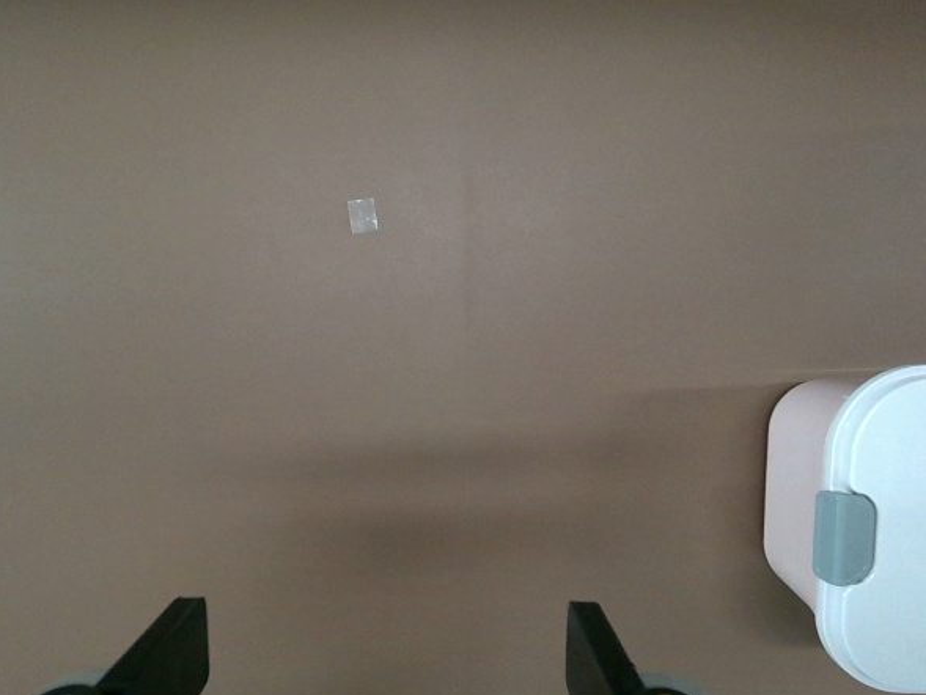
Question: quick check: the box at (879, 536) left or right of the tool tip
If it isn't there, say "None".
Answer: Right

